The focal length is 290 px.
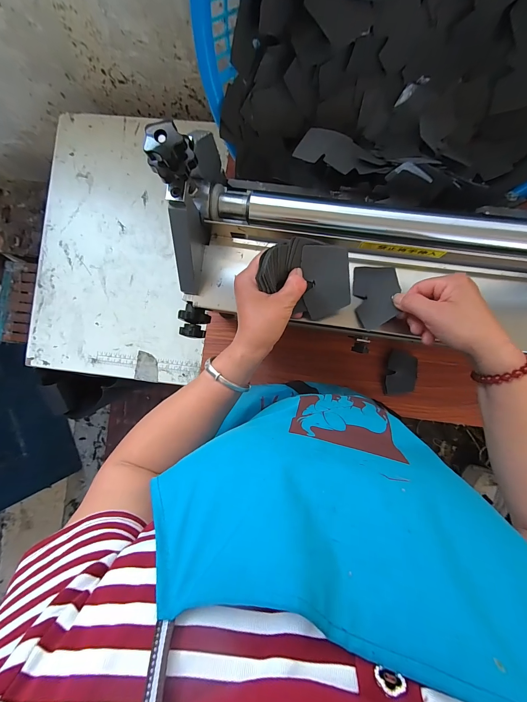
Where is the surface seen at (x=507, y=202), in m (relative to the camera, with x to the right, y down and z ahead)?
(0.389, -0.238, 0.471)

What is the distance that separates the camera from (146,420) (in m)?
0.345

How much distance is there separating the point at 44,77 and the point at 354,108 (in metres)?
0.677

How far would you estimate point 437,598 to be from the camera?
153mm

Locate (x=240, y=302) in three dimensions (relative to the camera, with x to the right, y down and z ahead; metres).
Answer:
(-0.025, -0.053, 0.321)

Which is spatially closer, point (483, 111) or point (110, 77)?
point (483, 111)

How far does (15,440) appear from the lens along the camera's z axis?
1.080 meters

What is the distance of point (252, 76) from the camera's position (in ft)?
1.427

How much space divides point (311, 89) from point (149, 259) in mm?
402

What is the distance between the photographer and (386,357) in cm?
55.5

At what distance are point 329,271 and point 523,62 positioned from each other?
39.7 centimetres

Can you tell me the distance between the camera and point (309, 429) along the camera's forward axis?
26.3 cm

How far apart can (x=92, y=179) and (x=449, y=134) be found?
2.175 feet

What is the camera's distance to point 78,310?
614 mm

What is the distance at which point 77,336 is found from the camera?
61.4 cm

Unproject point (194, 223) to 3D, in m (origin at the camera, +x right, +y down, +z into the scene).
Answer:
(-0.083, -0.153, 0.354)

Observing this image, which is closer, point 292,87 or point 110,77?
point 292,87

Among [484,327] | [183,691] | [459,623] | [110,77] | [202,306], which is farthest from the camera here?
[110,77]

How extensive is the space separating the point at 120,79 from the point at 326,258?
65.9 cm

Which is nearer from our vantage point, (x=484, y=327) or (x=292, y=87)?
(x=484, y=327)

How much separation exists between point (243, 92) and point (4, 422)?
1284 mm

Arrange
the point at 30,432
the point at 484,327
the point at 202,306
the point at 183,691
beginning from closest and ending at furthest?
the point at 183,691, the point at 484,327, the point at 202,306, the point at 30,432

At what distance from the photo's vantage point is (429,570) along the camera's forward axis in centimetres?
16.2
